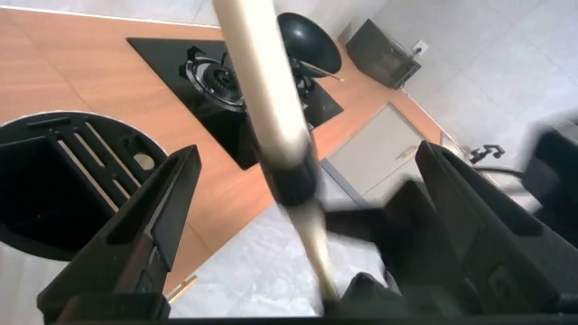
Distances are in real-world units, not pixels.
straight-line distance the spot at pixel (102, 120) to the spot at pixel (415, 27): 83 inches
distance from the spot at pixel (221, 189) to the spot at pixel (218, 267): 37 inches
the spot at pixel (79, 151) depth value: 10 inches
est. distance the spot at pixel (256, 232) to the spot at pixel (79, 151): 58 inches
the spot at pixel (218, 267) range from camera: 55 inches
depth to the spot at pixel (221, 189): 23 inches
